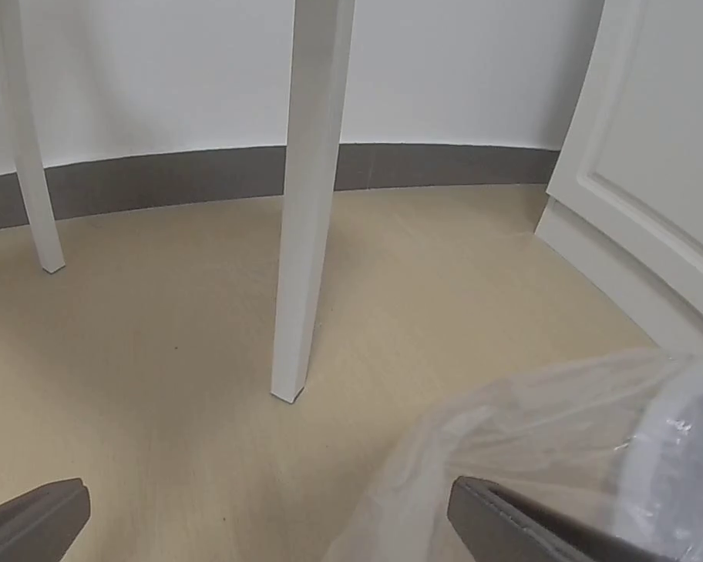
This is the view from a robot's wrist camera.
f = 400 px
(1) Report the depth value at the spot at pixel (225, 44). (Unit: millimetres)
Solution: I'd estimate 514 mm.
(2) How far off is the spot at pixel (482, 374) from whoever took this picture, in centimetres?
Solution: About 44 cm.
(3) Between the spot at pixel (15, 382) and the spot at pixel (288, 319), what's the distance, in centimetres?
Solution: About 29 cm.
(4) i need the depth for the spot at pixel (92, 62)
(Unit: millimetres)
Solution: 441 mm.
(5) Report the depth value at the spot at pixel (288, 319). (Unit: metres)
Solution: Somewhere near 0.31 m.
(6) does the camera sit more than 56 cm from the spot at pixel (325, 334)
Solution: No
